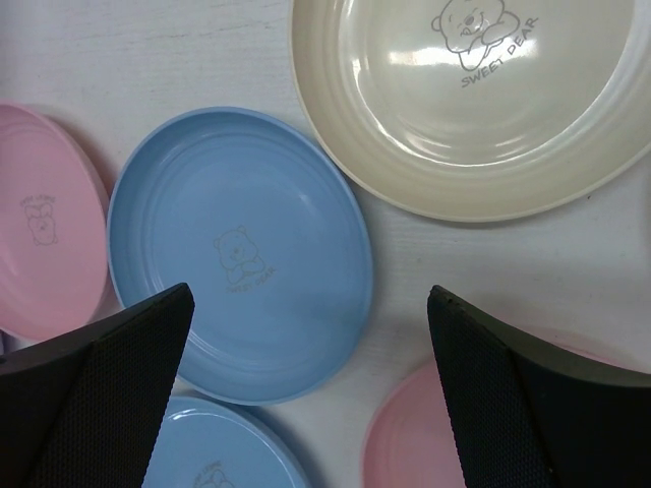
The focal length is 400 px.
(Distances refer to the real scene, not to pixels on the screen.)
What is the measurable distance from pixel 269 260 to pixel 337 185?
0.08m

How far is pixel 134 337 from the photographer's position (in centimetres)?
10.4

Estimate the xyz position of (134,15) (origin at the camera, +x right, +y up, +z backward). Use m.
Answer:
(-0.134, 0.165, -0.277)

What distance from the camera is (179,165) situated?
27.8 centimetres

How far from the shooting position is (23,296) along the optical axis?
36.3cm

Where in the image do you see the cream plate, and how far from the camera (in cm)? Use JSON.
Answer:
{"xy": [478, 102], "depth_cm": 21.5}

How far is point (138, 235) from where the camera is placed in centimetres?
29.7

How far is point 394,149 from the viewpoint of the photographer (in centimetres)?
23.5

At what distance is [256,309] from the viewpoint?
28.5cm

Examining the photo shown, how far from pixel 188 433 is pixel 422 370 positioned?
0.696ft

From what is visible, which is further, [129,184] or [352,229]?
[129,184]

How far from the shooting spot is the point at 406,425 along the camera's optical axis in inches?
10.46

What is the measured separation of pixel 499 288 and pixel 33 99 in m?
0.38

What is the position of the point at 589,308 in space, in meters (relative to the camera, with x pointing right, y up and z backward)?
(0.146, -0.032, -0.218)

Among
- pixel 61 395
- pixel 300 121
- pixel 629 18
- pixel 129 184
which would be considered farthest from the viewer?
pixel 129 184

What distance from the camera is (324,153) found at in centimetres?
22.7

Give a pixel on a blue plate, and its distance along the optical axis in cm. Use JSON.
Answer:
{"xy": [239, 253], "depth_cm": 28.1}

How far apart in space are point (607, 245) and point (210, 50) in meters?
0.27

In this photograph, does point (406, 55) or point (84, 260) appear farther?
point (84, 260)
